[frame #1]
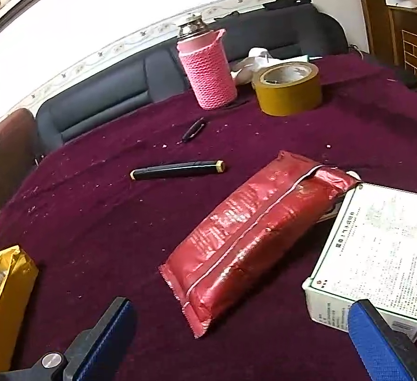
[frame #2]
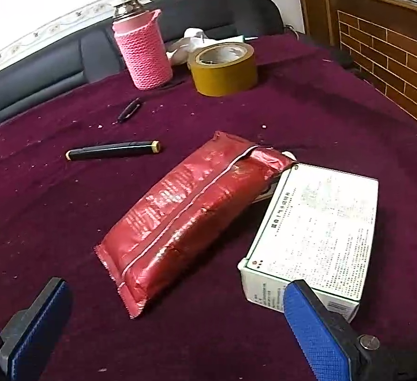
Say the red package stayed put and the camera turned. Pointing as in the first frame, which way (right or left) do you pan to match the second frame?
right
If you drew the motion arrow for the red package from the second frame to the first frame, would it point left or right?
right
